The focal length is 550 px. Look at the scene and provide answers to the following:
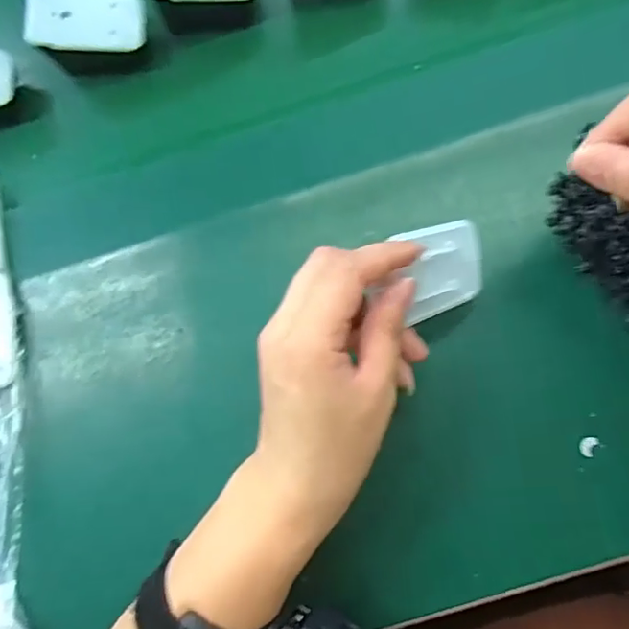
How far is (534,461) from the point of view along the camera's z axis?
0.301 m

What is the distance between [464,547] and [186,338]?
197 mm

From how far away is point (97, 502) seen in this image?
0.319 meters

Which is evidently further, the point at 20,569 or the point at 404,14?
the point at 404,14

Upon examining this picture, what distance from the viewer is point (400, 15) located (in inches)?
14.81

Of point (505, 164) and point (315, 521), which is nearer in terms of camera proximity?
point (315, 521)

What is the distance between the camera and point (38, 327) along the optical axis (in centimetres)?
33.9

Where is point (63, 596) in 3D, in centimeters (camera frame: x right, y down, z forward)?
(-13.7, 15.4, 30.7)

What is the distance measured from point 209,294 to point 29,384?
11.7 cm

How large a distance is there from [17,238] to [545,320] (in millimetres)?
323

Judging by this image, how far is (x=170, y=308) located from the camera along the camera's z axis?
0.340 m

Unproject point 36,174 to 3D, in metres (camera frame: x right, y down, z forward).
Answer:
(-0.182, -0.092, 0.363)

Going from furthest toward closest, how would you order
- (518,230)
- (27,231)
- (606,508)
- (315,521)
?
(27,231), (518,230), (606,508), (315,521)

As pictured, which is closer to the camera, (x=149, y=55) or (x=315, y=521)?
(x=315, y=521)

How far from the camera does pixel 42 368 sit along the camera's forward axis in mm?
332

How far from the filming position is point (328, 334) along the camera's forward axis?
0.747ft

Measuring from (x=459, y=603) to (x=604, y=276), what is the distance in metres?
0.193

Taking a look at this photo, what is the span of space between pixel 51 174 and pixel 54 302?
0.301 feet

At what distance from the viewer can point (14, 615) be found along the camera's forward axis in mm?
292

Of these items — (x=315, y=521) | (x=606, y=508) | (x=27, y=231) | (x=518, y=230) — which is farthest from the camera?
(x=27, y=231)

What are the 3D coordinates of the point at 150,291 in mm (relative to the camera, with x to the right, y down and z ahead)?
(-102, -15, 344)

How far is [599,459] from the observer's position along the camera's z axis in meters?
0.290

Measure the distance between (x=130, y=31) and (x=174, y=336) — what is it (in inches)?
7.67
